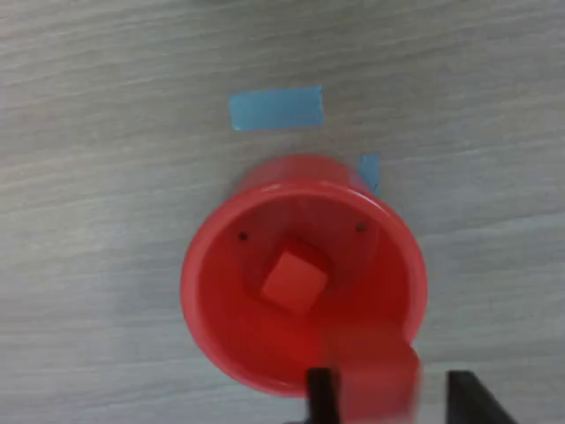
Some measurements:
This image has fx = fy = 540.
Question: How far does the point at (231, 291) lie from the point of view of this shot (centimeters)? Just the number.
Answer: 25.2

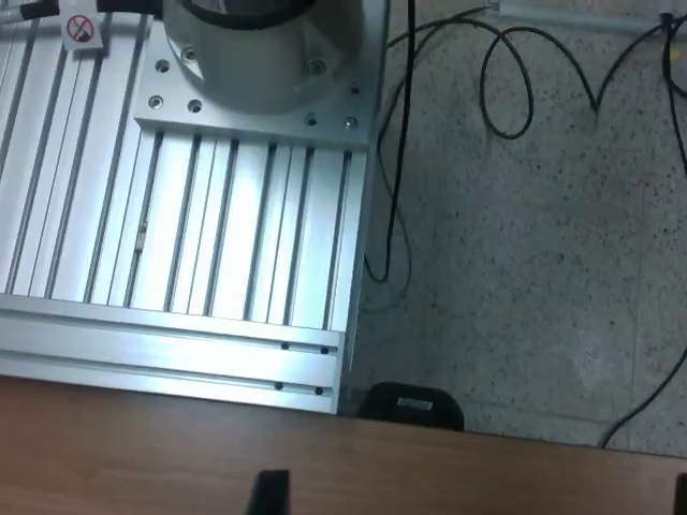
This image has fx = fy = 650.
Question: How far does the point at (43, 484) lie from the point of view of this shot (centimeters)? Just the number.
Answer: 52.1

